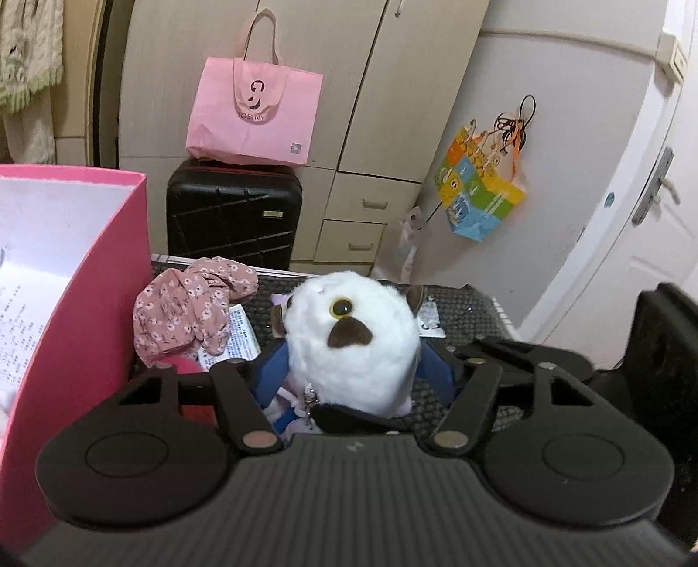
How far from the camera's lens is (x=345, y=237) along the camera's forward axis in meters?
1.210

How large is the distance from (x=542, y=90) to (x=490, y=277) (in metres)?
0.536

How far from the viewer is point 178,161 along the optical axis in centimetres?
81.0

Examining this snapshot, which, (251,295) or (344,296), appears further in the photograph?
(251,295)

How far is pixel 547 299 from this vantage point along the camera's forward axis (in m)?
0.671

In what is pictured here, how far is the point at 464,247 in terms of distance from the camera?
0.942 meters

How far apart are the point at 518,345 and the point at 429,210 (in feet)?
3.318

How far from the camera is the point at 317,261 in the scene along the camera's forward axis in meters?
1.238

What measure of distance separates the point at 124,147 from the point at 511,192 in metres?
1.047

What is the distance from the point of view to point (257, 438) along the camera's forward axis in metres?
0.059

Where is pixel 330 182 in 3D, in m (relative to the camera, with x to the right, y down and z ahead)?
(-0.074, -0.287, 1.038)

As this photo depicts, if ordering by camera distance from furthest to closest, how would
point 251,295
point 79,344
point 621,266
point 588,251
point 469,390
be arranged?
point 621,266 → point 588,251 → point 251,295 → point 79,344 → point 469,390

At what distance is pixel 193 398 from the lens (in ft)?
0.272

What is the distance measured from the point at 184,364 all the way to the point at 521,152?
2.812 feet

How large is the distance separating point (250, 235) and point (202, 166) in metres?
0.221

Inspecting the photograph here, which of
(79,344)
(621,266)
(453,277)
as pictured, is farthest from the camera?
(453,277)

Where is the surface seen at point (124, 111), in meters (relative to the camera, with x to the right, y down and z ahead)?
(-0.627, -0.438, 0.654)

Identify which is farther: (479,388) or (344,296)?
(344,296)

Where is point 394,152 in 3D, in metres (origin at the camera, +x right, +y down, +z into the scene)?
(0.138, -0.393, 1.038)

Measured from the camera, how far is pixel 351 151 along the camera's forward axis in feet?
3.244

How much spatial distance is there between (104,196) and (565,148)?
2.692ft

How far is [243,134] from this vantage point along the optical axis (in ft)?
2.327
